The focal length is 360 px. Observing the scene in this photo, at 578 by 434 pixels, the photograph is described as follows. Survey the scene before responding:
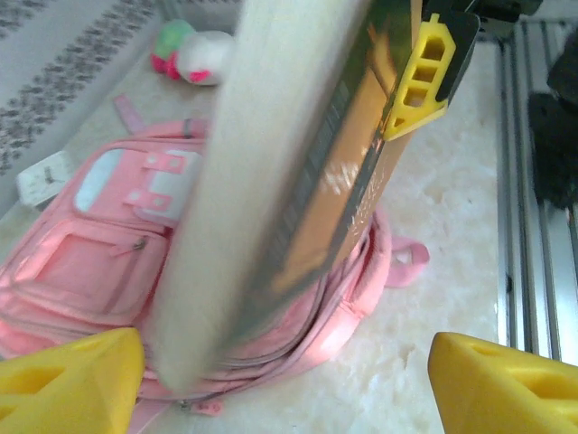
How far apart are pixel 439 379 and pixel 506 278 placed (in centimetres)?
36.2

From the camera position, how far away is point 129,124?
0.643 m

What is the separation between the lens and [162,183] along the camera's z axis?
1.501 ft

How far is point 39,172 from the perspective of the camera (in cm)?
54.6

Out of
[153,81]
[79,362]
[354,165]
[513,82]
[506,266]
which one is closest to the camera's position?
[79,362]

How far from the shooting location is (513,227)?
1.382ft

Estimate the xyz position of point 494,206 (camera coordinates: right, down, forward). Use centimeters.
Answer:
(26.1, -1.7, 43.5)

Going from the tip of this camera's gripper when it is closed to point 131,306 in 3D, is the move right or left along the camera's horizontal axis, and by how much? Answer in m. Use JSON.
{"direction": "left", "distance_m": 0.159}

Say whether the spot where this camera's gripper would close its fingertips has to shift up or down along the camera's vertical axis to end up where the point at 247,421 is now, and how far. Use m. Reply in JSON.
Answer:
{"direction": "down", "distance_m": 0.162}

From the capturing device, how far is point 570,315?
354mm

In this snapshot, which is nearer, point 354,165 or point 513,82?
point 354,165

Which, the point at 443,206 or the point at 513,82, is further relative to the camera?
the point at 513,82

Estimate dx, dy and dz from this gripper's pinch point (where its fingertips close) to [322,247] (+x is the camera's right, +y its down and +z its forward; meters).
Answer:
(0.019, -0.021, 0.081)

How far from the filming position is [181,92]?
2.212ft

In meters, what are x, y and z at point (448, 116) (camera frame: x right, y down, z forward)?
(0.251, -0.157, 0.536)

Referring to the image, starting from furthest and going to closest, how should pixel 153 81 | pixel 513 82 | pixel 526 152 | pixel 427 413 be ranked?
1. pixel 153 81
2. pixel 513 82
3. pixel 526 152
4. pixel 427 413

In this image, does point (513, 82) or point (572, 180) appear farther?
point (513, 82)

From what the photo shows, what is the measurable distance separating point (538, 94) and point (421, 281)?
0.363 meters

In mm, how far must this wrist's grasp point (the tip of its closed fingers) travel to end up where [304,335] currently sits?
251

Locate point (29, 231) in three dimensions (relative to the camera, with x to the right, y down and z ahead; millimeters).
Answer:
(-315, 15, 437)

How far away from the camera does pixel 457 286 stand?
38.7 cm

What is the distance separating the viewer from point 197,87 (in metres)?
0.678

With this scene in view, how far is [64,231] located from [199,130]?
0.766ft

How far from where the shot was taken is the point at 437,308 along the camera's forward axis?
377mm

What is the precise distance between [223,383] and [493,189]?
0.396 m

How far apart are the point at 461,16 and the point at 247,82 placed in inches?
5.11

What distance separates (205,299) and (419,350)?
0.317 m
